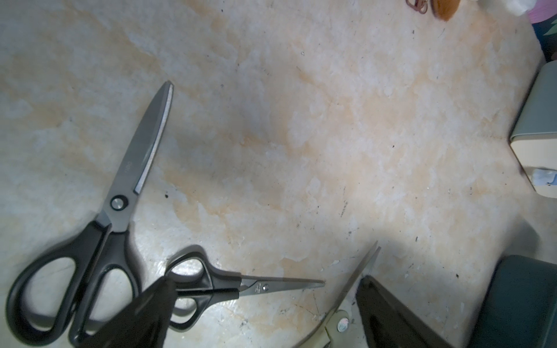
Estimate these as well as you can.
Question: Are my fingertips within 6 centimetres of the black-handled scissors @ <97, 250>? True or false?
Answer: False

